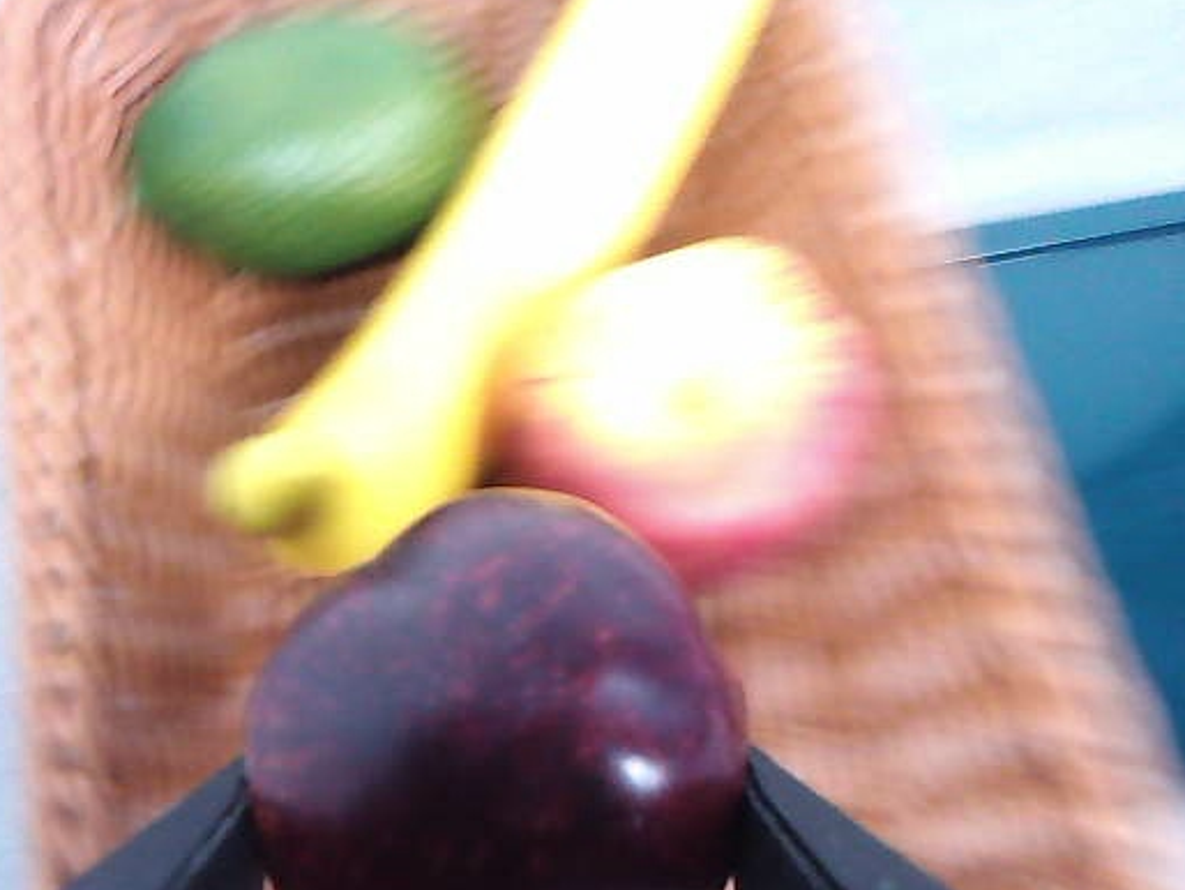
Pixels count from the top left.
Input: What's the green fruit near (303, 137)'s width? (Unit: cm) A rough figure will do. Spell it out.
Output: Six centimetres
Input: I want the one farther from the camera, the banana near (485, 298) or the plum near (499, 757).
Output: The banana
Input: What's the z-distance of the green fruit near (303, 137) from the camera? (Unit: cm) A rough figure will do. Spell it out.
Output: Twenty-three centimetres
